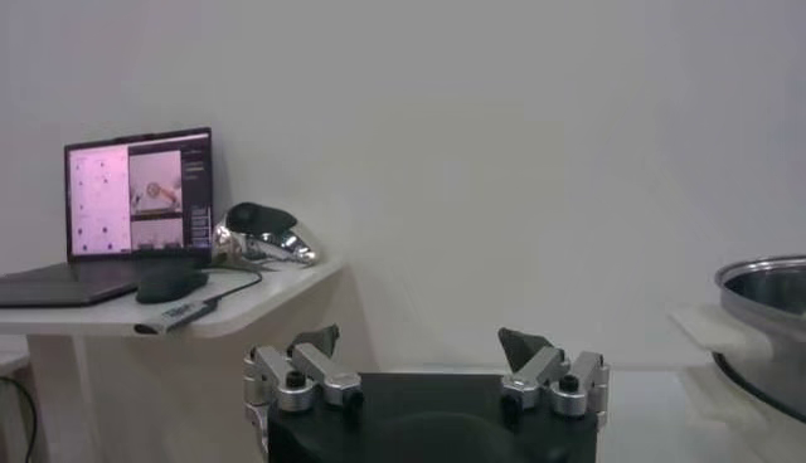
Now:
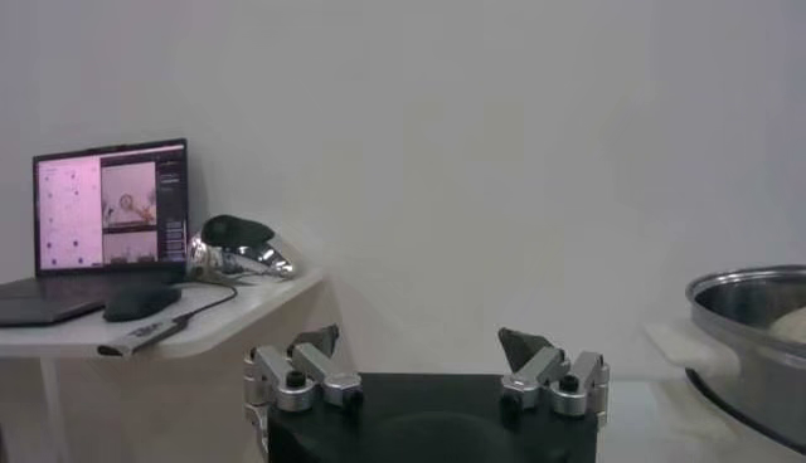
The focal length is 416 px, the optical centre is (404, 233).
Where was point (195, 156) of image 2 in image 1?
[219, 144]
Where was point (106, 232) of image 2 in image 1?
[134, 219]
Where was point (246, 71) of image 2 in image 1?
[268, 59]
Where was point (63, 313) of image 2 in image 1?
[98, 295]
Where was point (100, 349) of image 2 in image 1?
[136, 327]
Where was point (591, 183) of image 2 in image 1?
[614, 170]
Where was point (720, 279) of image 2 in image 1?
[751, 267]
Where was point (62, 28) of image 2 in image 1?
[91, 19]
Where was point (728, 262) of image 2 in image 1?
[759, 251]
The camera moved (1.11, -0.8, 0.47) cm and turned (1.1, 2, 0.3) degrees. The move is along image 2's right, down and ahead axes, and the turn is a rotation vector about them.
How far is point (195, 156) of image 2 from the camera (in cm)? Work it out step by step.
In image 1: (219, 144)
Lens distortion: small
With the camera's turn undone = (219, 144) rotated by (-1.1, -2, -0.3) degrees = (202, 152)
Parallax in x = 202 - 195 = 7 px, too small to triangulate
Depth ~ 79.5 cm
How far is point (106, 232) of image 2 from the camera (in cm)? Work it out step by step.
In image 1: (134, 219)
Lens distortion: small
With the camera's turn undone = (134, 219) rotated by (-1.1, -2, -0.3) degrees = (113, 228)
Parallax in x = 113 - 106 = 7 px, too small to triangulate
Depth ~ 80.1 cm
